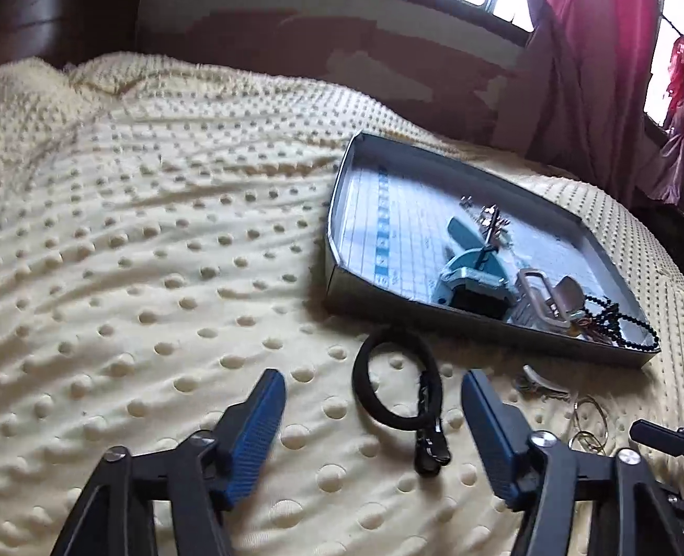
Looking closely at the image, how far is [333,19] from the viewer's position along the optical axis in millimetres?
829

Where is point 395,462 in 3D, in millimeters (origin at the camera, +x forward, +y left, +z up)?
(113, -20, -74)

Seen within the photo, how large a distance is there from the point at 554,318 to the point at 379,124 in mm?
443

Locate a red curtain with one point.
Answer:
(594,45)

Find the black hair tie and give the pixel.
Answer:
(398, 385)

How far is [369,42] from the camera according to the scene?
2.845ft

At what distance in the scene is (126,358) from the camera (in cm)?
10.8

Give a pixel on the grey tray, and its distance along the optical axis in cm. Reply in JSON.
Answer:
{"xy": [395, 301], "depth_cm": 17.0}

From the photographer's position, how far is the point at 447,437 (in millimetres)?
129

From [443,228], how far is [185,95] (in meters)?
0.399

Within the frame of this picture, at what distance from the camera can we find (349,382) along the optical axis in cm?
13.8

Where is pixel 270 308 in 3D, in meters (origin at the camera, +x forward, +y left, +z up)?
(0.164, 0.038, -0.016)

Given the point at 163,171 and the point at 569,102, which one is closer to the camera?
the point at 163,171

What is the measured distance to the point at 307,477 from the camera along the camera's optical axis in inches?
3.89

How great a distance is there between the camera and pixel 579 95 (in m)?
0.766

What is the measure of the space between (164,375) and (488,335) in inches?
6.94

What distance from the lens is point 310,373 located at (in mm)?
135

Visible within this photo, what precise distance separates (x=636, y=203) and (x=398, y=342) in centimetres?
147.0

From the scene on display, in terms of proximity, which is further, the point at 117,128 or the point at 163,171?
the point at 117,128

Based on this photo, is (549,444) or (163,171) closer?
(549,444)
